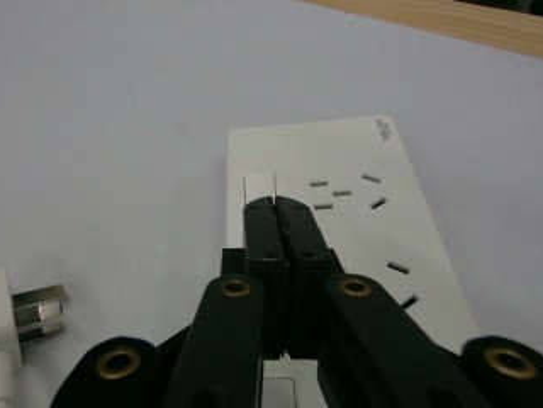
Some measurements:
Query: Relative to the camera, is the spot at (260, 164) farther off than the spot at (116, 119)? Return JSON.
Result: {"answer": false}
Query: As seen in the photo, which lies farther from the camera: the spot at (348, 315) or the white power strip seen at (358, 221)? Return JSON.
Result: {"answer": "white power strip seen at (358, 221)"}
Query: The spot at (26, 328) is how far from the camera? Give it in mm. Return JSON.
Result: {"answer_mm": 146}
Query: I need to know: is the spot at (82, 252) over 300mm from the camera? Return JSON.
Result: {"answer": false}
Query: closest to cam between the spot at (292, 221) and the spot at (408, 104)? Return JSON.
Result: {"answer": "spot at (292, 221)"}
